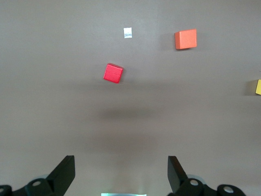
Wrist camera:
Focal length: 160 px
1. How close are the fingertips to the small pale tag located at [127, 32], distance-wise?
16.6 inches
